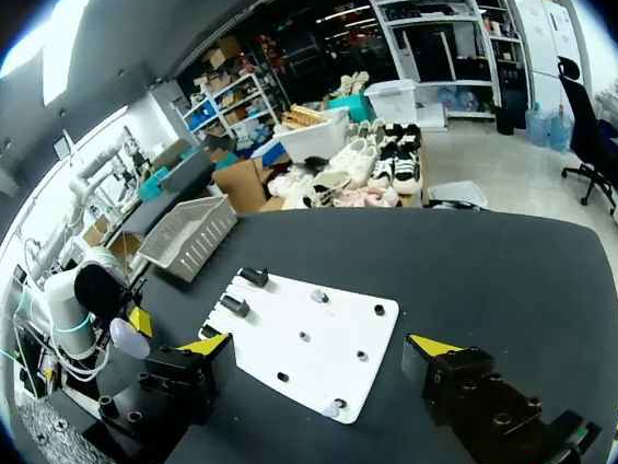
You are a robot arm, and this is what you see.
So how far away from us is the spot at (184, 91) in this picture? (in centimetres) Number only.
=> 390.4
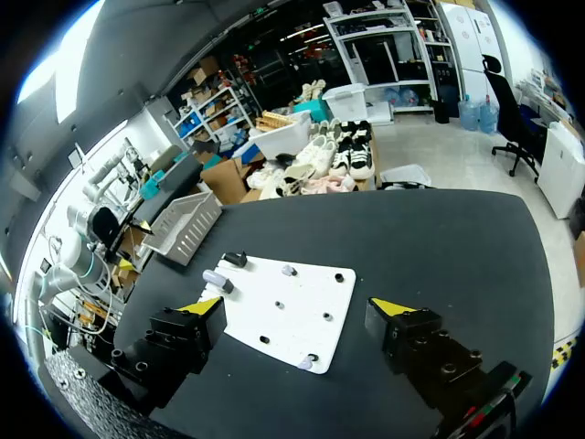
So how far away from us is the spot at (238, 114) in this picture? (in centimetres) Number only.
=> 307.7
